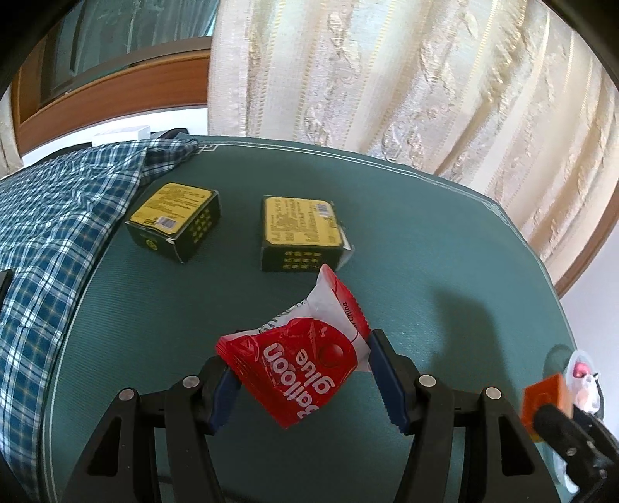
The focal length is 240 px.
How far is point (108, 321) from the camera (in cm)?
13.6
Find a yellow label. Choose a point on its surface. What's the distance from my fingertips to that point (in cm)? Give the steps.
Where the fingertips would meet: at (310, 333), depth ≈ 13.1 cm
Yellow label: at (293, 221), depth ≈ 19.2 cm
Forward = object depth − fingertip depth = 19.2 − 13.1 = 6.1 cm
Right of the fingertips ≈ -1.4 cm
Down from the fingertips ≈ -7.6 cm
Straight-line distance = √(forward² + right² + down²) = √(6.1² + (-1.4)² + (-7.6)²) = 9.8 cm
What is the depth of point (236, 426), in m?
0.118
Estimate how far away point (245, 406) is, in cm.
12.7
